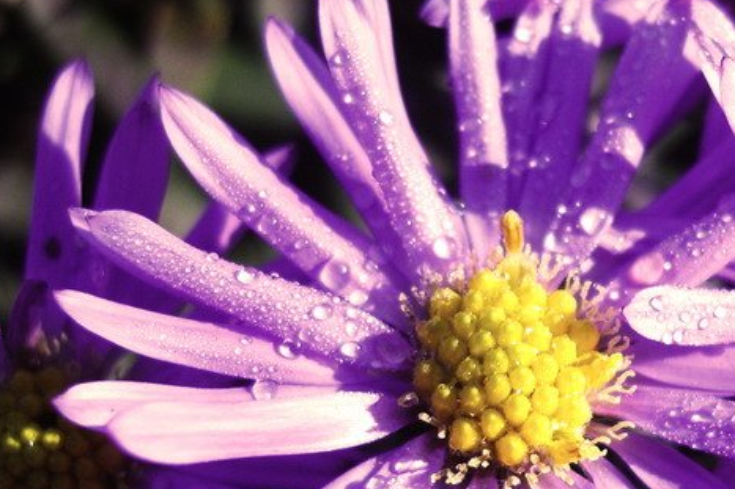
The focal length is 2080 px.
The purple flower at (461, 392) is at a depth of 92 mm.
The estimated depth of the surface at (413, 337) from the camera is 94 mm.
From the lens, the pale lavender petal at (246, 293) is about 87 mm away.
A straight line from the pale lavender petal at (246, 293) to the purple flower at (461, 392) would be 11 mm long.
